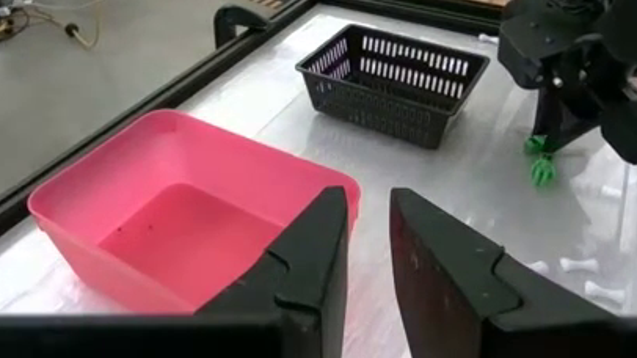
**Question:** how far ahead along the gripper direction is the pink bin @ (163, 212)
Use cm. Just the number.
**Answer:** 25.0

**Question:** What planar nudge makes the fingers point straight at the pink bin @ (163, 212)? Use cm.
**Answer:** 13.5 to the left and 14.7 down

**Question:** What is the remaining forward travel for the fingers to reach the black bin @ (414, 87)? Use cm. Just the number.
**Answer:** 41.3

**Question:** I need to center on the black bin @ (414, 87). Shift left or right?
**Answer:** right

